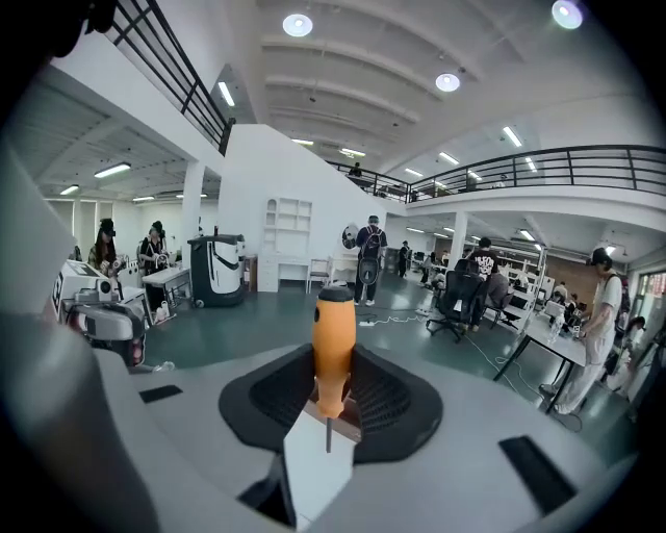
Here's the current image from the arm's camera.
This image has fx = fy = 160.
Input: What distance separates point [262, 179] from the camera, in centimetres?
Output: approximately 284.4 cm
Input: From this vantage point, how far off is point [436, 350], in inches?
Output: approximately 65.3 in
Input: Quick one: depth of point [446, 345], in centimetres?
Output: approximately 174.4 cm
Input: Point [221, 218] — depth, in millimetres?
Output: approximately 2827 mm
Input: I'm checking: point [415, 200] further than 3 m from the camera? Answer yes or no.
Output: yes
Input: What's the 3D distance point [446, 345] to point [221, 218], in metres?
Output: approximately 4.573 m
